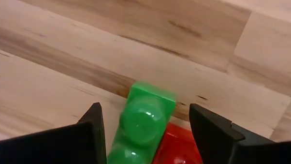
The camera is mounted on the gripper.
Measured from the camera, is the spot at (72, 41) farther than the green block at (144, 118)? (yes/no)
Yes.
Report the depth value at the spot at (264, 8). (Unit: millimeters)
97 mm.
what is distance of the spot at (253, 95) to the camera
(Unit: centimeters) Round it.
11 cm.
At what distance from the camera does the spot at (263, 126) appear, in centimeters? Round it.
11 cm.
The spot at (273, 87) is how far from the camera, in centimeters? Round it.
10 cm.
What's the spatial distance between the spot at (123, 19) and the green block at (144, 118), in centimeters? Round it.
7 cm.
